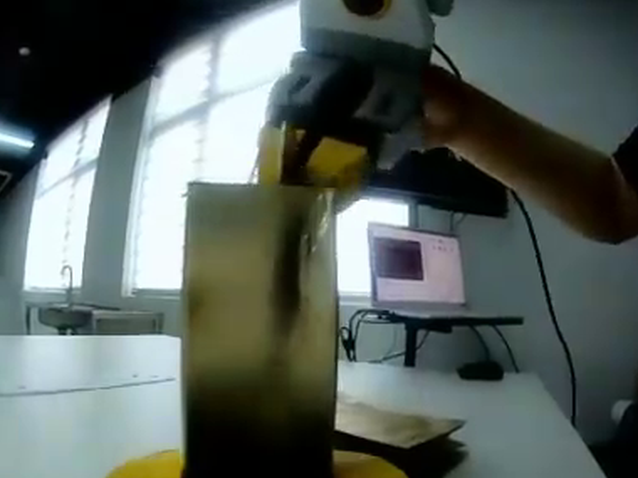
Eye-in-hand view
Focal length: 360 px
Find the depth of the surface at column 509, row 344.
About 1097 millimetres.

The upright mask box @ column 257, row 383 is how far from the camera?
About 80 millimetres.

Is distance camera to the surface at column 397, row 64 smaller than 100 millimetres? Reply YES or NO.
NO.

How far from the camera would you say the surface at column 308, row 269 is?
About 88 millimetres.

